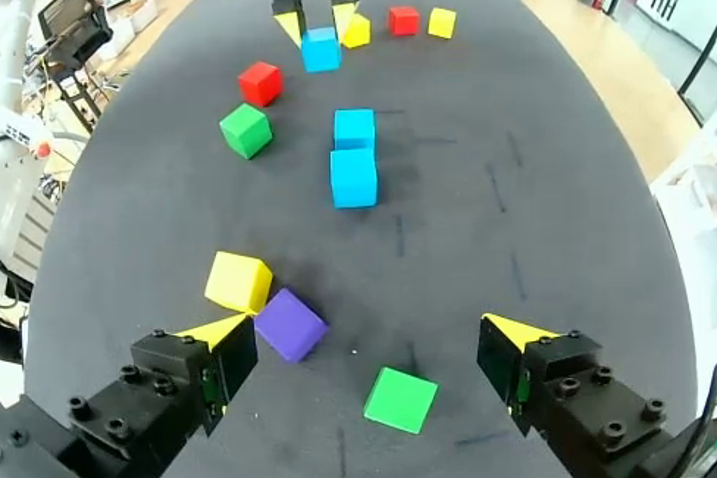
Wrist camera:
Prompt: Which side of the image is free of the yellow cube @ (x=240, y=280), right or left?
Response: right

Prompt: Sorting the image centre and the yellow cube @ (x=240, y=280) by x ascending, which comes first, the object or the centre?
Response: the object

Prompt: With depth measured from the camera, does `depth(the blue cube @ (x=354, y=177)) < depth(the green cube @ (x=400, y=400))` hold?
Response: no

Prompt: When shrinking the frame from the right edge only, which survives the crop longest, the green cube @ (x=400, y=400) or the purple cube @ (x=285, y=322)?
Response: the purple cube

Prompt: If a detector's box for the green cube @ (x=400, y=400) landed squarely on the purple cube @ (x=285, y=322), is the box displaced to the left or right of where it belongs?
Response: left

